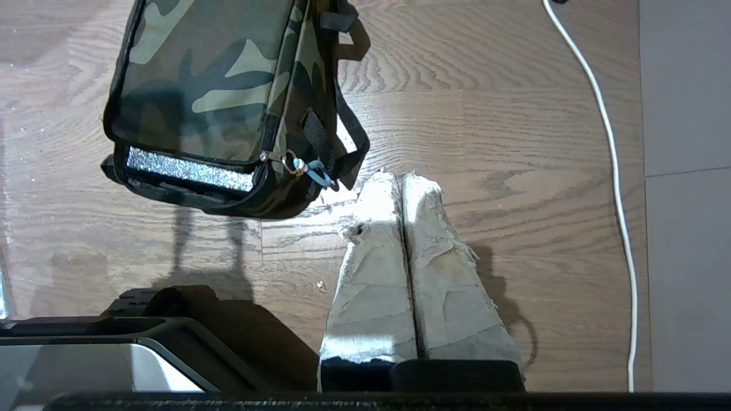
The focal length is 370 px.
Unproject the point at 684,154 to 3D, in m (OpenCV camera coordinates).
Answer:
(0.427, -0.073, 0.489)

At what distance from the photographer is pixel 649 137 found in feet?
1.80

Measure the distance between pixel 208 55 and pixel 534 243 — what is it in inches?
20.45

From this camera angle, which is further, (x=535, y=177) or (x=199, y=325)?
(x=535, y=177)

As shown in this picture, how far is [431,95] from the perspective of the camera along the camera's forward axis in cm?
57.7

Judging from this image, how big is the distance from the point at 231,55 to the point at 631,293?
0.66m

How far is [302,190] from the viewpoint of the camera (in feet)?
1.81

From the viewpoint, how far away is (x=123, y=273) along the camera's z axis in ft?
1.96

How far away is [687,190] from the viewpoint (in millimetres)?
488

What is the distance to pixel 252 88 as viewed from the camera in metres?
0.42

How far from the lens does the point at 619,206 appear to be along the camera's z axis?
0.56 m

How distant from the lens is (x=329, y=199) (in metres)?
0.58

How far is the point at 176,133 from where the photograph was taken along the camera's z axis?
0.42 m

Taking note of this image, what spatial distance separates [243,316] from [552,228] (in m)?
0.51

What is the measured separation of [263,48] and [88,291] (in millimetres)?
497

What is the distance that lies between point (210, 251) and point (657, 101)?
714 millimetres

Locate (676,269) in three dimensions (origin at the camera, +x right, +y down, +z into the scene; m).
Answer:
(0.436, 0.085, 0.514)

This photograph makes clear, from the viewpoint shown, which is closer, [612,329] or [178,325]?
[178,325]

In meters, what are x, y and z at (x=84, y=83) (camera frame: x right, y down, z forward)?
(-0.462, -0.207, 0.598)

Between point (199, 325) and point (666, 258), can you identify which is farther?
point (666, 258)

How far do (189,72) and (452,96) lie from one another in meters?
0.37
